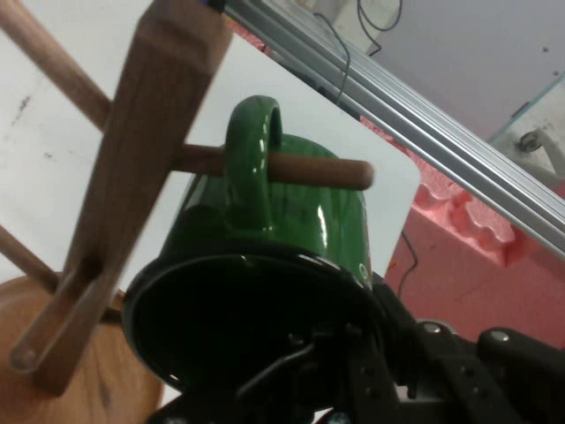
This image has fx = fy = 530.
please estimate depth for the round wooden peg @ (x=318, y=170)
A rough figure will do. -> 16 centimetres
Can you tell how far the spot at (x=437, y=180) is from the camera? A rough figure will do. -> 104 centimetres
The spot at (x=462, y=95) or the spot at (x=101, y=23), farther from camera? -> the spot at (x=462, y=95)
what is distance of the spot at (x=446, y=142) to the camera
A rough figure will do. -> 86 centimetres
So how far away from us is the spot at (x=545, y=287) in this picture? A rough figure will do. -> 103 centimetres
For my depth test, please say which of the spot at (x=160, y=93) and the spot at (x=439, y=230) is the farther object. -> the spot at (x=439, y=230)
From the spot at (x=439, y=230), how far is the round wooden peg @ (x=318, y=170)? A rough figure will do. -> 92 centimetres
